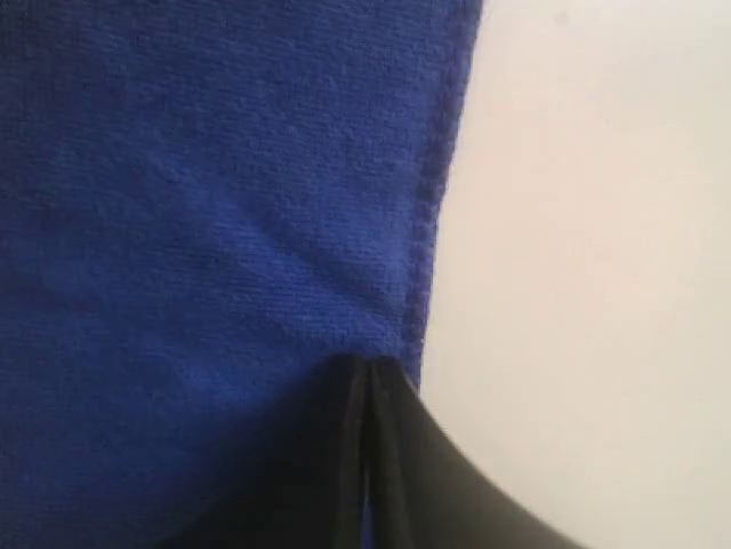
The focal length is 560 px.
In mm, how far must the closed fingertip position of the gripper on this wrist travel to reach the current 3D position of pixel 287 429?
17

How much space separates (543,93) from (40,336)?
0.113m

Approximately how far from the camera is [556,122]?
12.7 cm

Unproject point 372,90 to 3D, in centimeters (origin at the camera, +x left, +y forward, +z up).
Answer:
(-0.2, 10.8, 3.1)

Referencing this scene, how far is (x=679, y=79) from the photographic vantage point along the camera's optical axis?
0.434ft

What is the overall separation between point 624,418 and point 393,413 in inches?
3.30

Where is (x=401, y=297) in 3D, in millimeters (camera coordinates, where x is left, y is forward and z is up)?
(-8, 118, -10)

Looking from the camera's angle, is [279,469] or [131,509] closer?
[279,469]

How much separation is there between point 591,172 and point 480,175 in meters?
0.028

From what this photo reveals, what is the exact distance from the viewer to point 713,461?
15.5 centimetres

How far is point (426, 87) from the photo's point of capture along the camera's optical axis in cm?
11.1

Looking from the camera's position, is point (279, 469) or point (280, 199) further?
point (280, 199)

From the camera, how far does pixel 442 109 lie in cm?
11.3

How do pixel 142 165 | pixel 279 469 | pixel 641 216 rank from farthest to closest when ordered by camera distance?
pixel 641 216
pixel 142 165
pixel 279 469

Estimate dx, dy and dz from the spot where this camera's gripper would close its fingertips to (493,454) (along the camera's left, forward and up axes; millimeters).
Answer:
(-32, 18, -18)

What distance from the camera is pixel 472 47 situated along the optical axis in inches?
4.44

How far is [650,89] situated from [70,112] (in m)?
0.122

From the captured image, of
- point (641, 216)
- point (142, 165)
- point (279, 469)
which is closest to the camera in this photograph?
point (279, 469)

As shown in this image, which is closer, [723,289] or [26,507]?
[26,507]

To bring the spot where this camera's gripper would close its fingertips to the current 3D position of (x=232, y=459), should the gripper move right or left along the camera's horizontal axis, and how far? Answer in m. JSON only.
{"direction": "left", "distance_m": 0.027}

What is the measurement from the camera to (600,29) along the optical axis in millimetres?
125

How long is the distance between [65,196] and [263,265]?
0.036 m

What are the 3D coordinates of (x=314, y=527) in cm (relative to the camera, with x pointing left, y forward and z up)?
(0.5, 6.2, -3.0)

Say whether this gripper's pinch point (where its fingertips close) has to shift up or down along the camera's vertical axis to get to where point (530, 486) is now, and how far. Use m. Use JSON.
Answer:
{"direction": "down", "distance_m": 0.027}

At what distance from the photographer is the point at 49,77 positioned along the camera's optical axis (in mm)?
95

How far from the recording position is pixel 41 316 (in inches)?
4.04

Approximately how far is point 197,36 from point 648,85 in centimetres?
10.0
